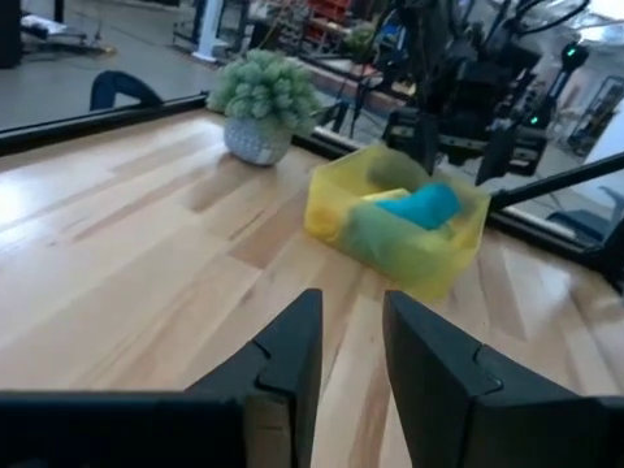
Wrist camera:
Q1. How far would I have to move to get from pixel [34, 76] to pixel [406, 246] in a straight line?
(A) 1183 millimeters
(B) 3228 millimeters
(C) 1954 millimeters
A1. (B)

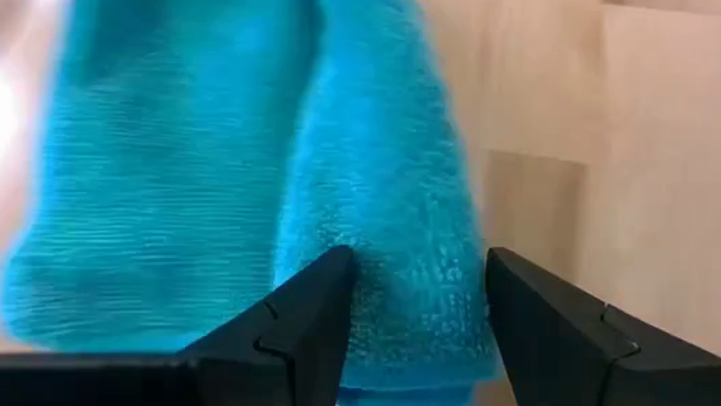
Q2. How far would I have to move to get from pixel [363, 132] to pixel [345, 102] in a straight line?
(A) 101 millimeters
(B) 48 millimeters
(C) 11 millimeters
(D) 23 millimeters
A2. (C)

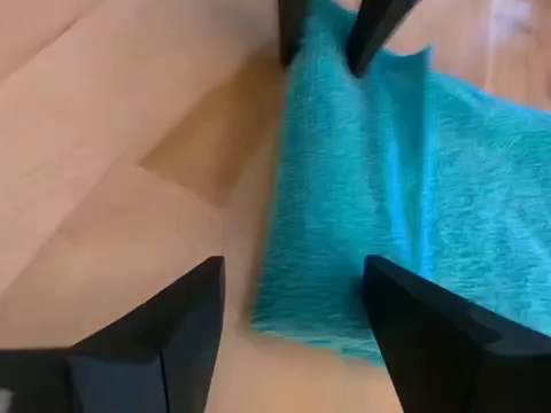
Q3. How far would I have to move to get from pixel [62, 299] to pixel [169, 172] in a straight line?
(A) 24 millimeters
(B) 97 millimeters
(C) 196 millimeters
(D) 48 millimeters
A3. (D)

